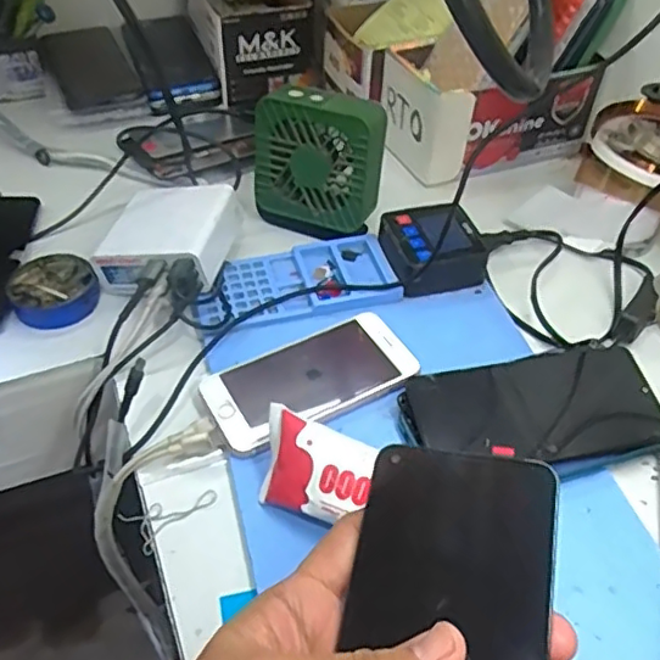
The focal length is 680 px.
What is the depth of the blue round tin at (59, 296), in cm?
49.1
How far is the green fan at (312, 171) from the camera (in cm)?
53.7
